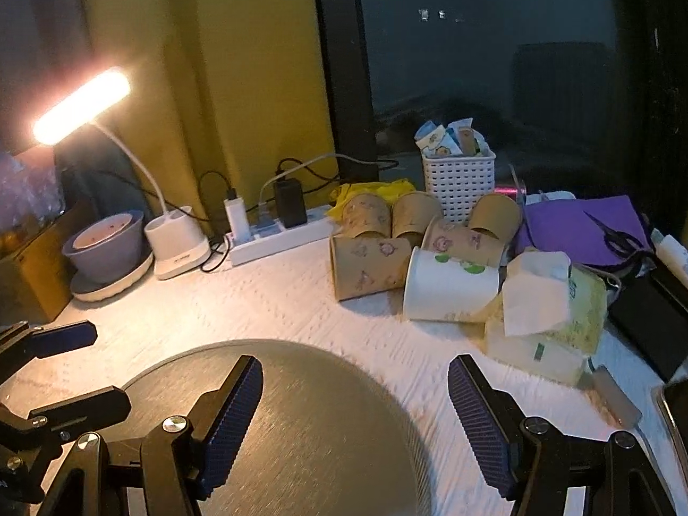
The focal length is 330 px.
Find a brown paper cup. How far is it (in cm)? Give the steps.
Location: (366, 266)
Edges: (371, 238), (371, 293)
Span in the image = 293 - 238 = 55 px
Physical span ≈ 5.8 cm
Distance = focal length × physical span / span in the image = 330 × 5.8 / 55 = 34.8 cm
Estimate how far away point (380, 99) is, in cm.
50.4
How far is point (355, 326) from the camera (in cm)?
32.7
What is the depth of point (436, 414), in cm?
22.6
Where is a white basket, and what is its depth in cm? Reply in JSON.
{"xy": [458, 179], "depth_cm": 41.4}
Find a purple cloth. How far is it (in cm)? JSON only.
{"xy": [559, 225], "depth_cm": 36.7}
